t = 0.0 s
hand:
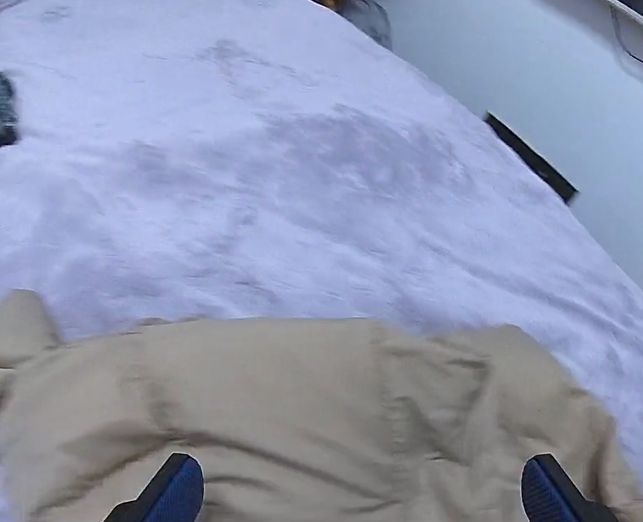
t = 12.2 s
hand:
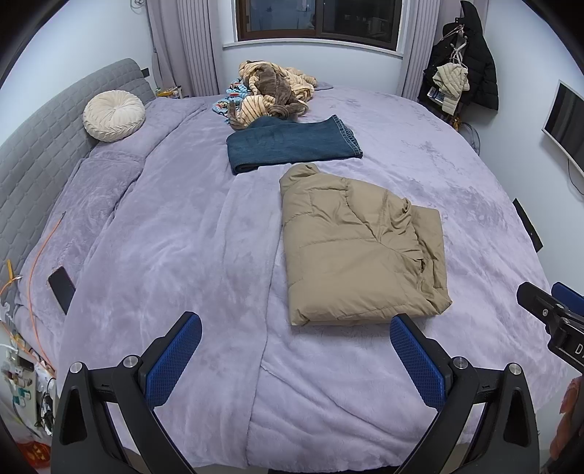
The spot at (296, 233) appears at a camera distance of 395 mm.
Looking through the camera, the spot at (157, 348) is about 75 mm away.
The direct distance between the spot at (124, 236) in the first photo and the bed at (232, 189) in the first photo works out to 117 mm.
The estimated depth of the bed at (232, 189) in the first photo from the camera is 423 mm.
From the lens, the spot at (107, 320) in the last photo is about 348 mm away.
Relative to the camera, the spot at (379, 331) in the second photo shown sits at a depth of 373 mm.
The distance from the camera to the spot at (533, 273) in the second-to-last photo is 439 mm.
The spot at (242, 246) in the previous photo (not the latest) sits 376 mm from the camera.
